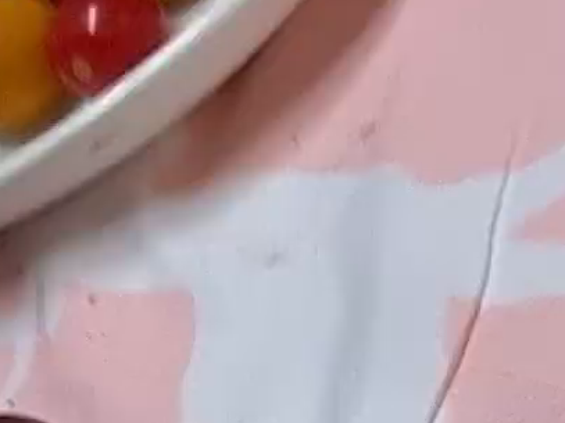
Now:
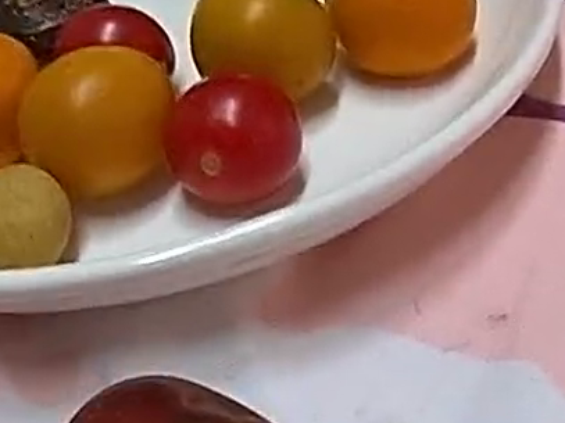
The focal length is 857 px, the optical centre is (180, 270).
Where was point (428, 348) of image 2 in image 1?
[306, 176]
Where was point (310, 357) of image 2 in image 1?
[201, 214]
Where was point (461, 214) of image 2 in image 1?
[335, 45]
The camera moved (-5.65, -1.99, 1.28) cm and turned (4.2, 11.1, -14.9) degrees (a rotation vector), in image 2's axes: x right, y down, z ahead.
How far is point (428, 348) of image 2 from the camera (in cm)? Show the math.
In image 1: (306, 176)
Lens distortion: too large to triangulate
Depth by eye ~ 16.9 cm
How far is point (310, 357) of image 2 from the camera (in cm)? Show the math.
In image 1: (201, 214)
Lens distortion: small
Without the rotation = (201, 214) rotated by (-4.2, -11.1, 14.9) degrees = (41, 262)
Disparity in x = 41 - 310 = -269 px
Pixels from centre = 41 - 180 = -139 px
Depth = (focal length * move right - pixels from centre * move ahead) / disparity = (857 * (-5.65) - (-139) * 1.28) / (-269) = (-4842.05 - (-177.92)) / (-269) = -4664.13 / (-269) = 17.3 cm
